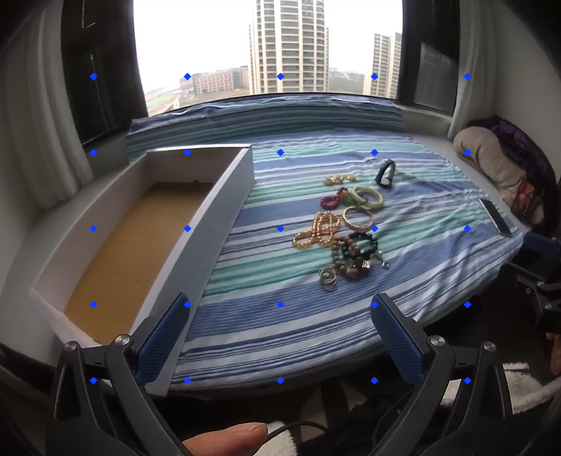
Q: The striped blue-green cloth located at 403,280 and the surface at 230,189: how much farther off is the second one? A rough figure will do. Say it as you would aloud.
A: six centimetres
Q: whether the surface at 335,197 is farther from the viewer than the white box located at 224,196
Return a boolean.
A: true
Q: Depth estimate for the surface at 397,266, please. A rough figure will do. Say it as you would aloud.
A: thirty-three centimetres
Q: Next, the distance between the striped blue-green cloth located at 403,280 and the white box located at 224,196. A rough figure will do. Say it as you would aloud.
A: thirty-three centimetres
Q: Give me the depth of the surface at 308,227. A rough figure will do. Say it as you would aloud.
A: forty centimetres
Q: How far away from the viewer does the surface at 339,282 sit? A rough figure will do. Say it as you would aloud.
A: thirty-two centimetres
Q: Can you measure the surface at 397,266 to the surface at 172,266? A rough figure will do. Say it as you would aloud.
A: thirty-four centimetres
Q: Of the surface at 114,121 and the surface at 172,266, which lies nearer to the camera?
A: the surface at 172,266
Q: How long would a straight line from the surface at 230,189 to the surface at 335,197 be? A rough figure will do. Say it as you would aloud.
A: twenty-three centimetres
